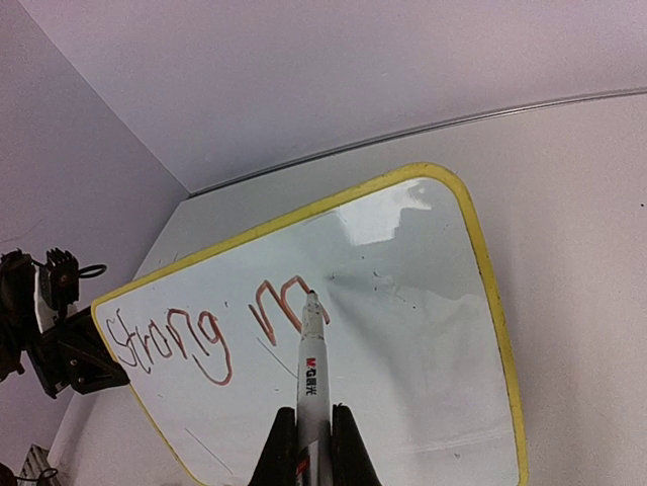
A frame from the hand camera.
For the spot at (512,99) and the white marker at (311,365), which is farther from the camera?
The spot at (512,99).

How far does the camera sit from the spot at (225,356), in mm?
205 millimeters.

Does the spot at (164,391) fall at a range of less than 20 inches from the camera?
Yes.

